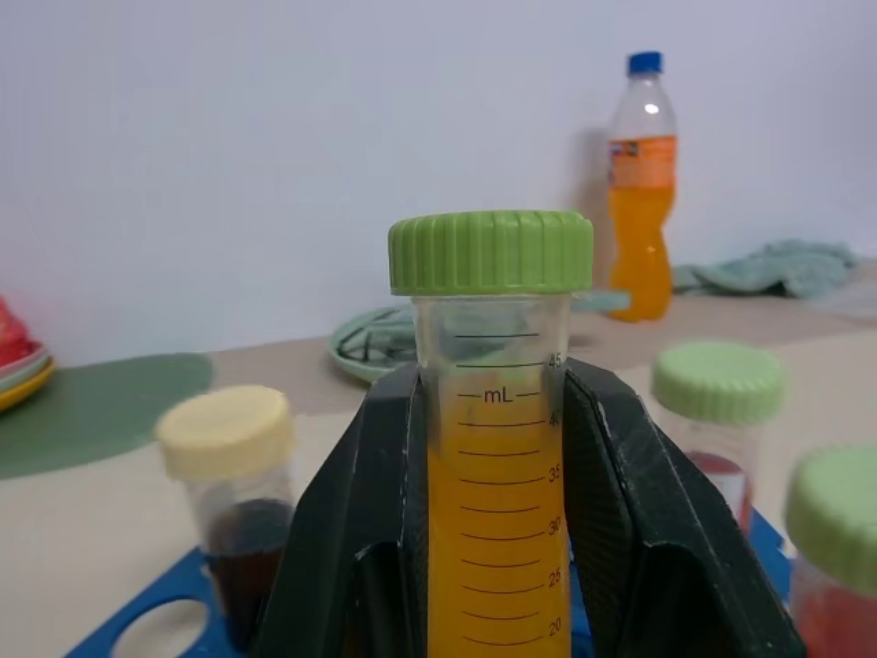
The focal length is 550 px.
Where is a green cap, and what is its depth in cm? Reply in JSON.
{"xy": [503, 252], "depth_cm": 7.9}
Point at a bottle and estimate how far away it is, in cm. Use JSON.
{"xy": [644, 126], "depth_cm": 50.5}
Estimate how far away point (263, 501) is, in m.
0.160
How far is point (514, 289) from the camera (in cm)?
8.0
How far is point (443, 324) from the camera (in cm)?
8.8
